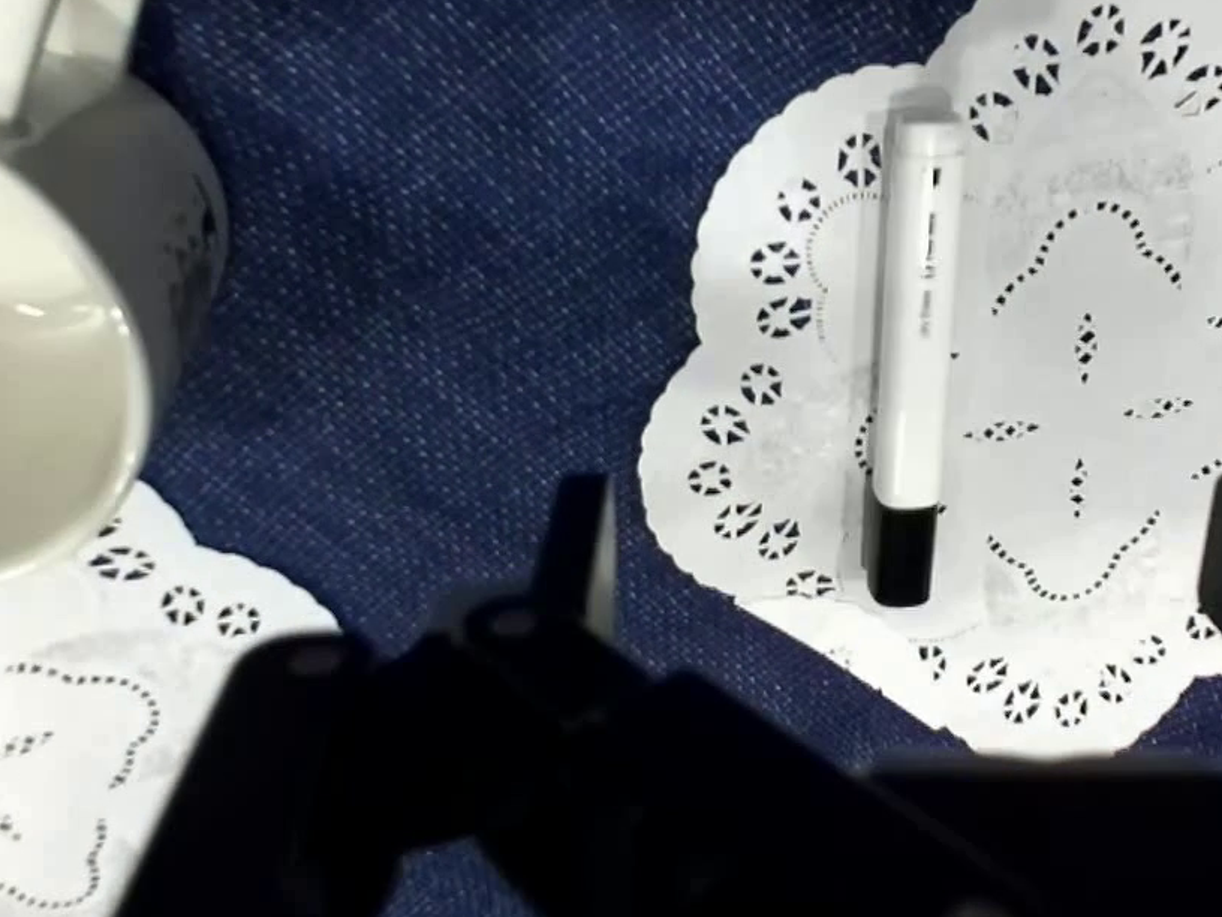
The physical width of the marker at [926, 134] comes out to 2.1 centimeters.
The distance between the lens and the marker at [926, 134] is 27.9 centimeters.
